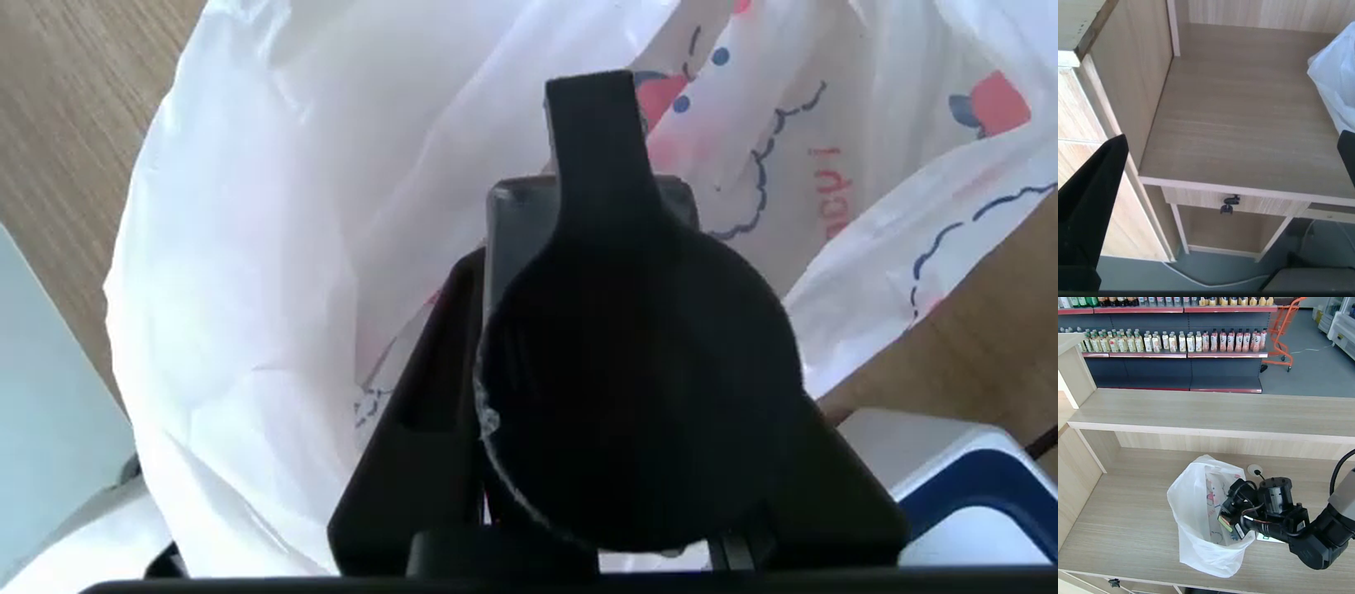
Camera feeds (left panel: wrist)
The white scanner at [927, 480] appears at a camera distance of 15.0 centimeters.
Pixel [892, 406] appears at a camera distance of 21.8 centimeters.
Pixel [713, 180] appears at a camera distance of 22.8 centimeters.
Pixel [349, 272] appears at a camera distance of 21.7 centimeters.
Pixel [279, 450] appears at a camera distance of 15.0 centimeters.
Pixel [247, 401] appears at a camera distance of 15.3 centimeters.
